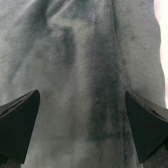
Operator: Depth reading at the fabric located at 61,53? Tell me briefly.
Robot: I'd say 7.1 inches.
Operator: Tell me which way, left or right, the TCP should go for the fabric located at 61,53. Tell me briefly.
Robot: It's left for the fabric located at 61,53.
